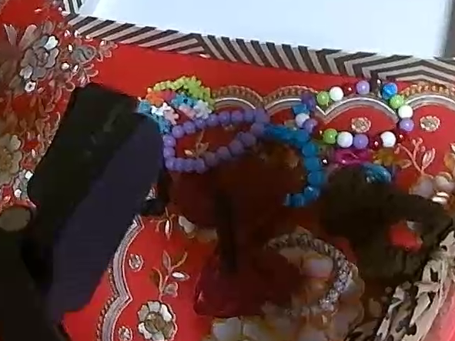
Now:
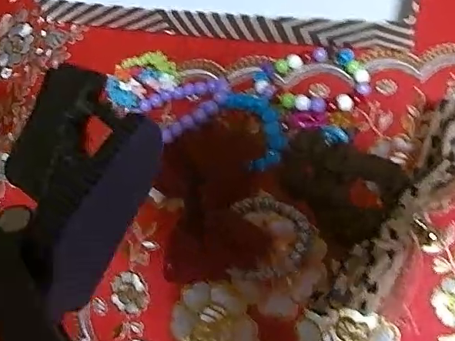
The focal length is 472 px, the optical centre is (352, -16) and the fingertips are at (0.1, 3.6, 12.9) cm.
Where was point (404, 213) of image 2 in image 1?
[445, 255]
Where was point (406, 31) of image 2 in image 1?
[453, 68]
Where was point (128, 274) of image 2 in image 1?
[156, 304]
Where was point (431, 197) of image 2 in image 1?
out of view
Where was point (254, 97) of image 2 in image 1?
[293, 130]
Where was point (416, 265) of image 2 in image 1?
[454, 307]
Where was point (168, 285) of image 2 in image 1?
[197, 318]
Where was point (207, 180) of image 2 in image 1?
[242, 213]
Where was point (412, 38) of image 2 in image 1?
out of view
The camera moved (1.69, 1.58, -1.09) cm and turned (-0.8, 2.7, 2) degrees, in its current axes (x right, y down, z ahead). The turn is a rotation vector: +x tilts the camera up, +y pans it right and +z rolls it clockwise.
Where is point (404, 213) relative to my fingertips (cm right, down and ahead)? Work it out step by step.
In image 1: (445, 255)
Lens distortion: too large to triangulate
Estimated depth ~ 23.5 cm
Right of the camera ~ 2.8 cm
Down from the camera ~ 12.5 cm
From the fingertips = (right, down, depth) - fingertips = (2.8, 12.5, 23.5) - (0.1, 3.6, 12.9) = (2.7, 8.9, 10.6) cm
Would the fingertips close on that exact spot? no
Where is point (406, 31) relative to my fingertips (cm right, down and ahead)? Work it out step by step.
In image 1: (453, 68)
Lens distortion: too large to triangulate
Estimated depth ~ 29.9 cm
Right of the camera = (x - centre x) * depth / focal length = (406 - 352) * 29.9 / 472 = 3.4 cm
Down from the camera = (y - centre y) * depth / focal length = (31 - (-16)) * 29.9 / 472 = 3.0 cm
From the fingertips = (right, down, depth) - fingertips = (3.4, 3.0, 29.9) - (0.1, 3.6, 12.9) = (3.3, -0.6, 17.0) cm
Would the fingertips close on that exact spot? no
